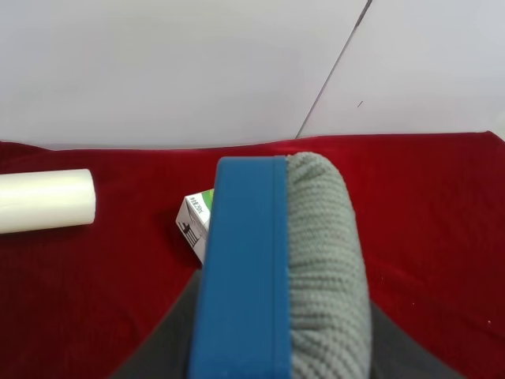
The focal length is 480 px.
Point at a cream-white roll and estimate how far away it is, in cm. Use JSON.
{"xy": [43, 200], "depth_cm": 39.6}
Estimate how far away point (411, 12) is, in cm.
57.3
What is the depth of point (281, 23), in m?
0.512
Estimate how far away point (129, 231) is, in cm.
45.3
